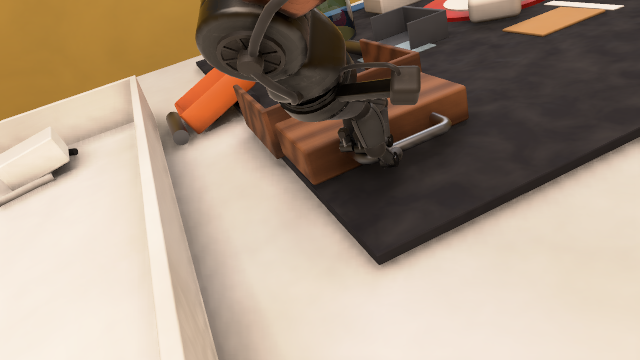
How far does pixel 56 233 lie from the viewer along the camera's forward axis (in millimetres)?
540

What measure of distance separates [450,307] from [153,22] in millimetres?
1889

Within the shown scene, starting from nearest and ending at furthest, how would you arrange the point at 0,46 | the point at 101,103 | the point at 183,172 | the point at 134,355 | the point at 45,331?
1. the point at 134,355
2. the point at 45,331
3. the point at 183,172
4. the point at 101,103
5. the point at 0,46

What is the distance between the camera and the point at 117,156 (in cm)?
72.2

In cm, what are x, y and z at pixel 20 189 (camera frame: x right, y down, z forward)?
(-43.8, 1.4, 67.1)

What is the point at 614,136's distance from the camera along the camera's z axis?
42.9cm

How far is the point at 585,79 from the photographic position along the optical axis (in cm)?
54.9

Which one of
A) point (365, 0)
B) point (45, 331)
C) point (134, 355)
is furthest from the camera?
point (365, 0)

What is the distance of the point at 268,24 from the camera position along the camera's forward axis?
0.244m

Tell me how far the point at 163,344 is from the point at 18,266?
0.366 m

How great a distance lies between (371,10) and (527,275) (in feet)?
3.302

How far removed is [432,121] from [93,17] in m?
1.742

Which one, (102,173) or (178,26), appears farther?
(178,26)

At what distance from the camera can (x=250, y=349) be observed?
33.5 cm

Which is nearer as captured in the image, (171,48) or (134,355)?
(134,355)

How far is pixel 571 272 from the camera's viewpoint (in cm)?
32.2

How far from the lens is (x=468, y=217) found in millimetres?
391

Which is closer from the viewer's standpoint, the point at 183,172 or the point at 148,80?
the point at 183,172

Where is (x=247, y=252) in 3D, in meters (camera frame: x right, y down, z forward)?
(-0.070, 0.070, 0.441)

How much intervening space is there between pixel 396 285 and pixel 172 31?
6.054 ft

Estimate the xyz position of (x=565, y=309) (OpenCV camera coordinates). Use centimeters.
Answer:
(15.9, 8.4, 29.8)

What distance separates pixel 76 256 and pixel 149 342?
193 mm

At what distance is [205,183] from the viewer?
1.958 feet
